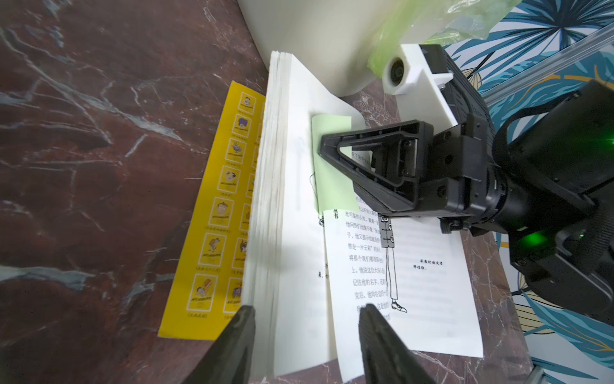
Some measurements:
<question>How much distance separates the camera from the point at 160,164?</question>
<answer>Looks like 6.4 in.</answer>
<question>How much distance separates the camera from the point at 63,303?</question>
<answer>Looks like 4.6 in.</answer>
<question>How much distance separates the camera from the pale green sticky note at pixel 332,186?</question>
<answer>Looks like 6.2 in.</answer>
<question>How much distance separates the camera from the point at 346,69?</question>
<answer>Looks like 8.7 in.</answer>
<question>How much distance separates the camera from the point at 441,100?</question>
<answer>Looks like 7.0 in.</answer>
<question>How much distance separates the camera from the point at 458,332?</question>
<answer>Looks like 8.3 in.</answer>
